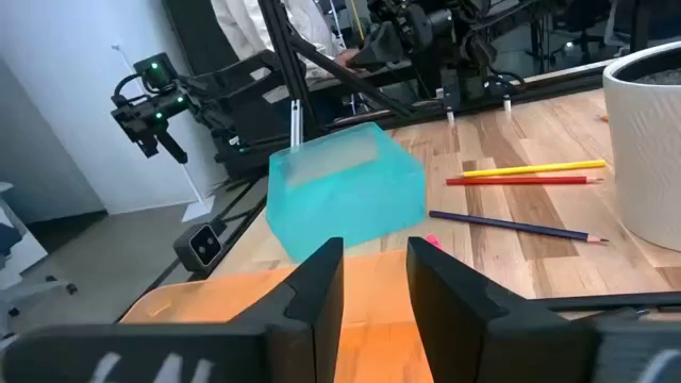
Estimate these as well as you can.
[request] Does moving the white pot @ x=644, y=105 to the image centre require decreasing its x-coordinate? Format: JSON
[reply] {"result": "yes"}
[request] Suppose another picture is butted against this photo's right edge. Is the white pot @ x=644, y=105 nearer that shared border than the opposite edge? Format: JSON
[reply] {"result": "yes"}
